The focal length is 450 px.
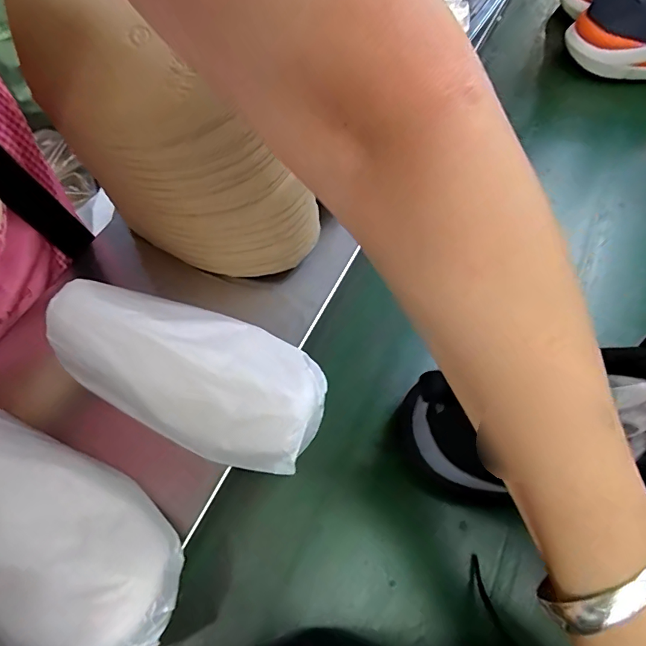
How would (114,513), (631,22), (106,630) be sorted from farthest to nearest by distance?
(631,22)
(114,513)
(106,630)

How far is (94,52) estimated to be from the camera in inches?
11.88

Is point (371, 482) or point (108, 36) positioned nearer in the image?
point (108, 36)

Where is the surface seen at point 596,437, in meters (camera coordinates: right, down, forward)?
(0.090, 0.037, 0.148)

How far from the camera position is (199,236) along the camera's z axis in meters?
0.38

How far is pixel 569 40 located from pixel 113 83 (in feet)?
1.91

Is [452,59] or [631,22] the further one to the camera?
[631,22]

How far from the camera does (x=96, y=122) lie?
31.3 cm

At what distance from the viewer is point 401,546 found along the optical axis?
34.6 centimetres

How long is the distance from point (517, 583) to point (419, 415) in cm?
13.5

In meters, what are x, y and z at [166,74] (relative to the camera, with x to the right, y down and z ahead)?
(-0.102, -0.162, 0.293)

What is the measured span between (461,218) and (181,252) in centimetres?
31.4

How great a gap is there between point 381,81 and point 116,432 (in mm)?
402

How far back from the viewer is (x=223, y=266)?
1.316 feet

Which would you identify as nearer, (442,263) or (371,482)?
(442,263)

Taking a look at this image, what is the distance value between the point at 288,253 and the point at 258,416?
14.6 centimetres

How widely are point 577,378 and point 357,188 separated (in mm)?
99

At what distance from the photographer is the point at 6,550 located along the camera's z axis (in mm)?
256

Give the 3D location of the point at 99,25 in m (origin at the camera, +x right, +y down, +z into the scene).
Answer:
(-0.147, -0.197, 0.297)

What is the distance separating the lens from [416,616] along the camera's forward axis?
0.32m

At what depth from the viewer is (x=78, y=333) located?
299mm

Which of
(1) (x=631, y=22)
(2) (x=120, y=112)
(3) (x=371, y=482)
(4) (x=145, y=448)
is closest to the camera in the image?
(2) (x=120, y=112)

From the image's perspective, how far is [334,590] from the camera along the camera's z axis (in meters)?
0.33
